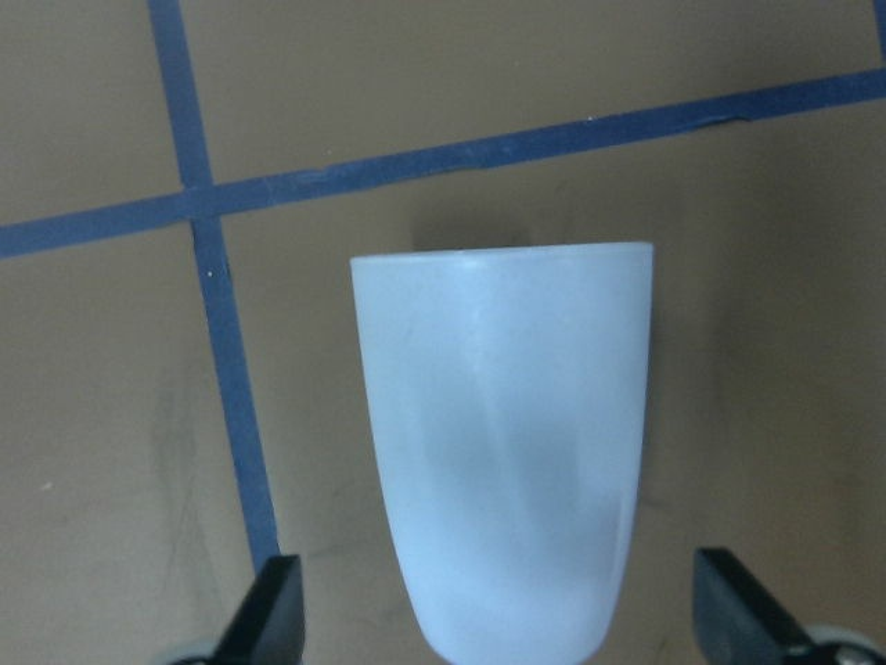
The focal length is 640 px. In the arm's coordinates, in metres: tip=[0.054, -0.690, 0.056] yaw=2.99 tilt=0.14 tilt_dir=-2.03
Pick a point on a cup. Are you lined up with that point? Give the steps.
Cup: pixel (505, 356)
Where the gripper would land: (486, 542)
Gap right in the image ≈ 0.006 m
Gap up in the image ≈ 0.052 m
Image right, in the arm's axes = (cos(yaw), sin(yaw)) = (cos(2.99), sin(2.99)) = (-0.989, 0.151)
Image up, in the arm's axes = (-sin(yaw), cos(yaw)) = (-0.151, -0.989)
Move = gap right * image right + gap up * image up = 0.006 * (-0.989, 0.151) + 0.052 * (-0.151, -0.989) = (-0.014, -0.051) m
Goal = tip + move = (0.054, -0.690) + (-0.014, -0.051) = (0.040, -0.741) m
Distance to move = sqrt((-0.014)^2 + (-0.051)^2) = 0.053 m
Lined up (within 0.02 m)? 0.053 >= 0.02, so no
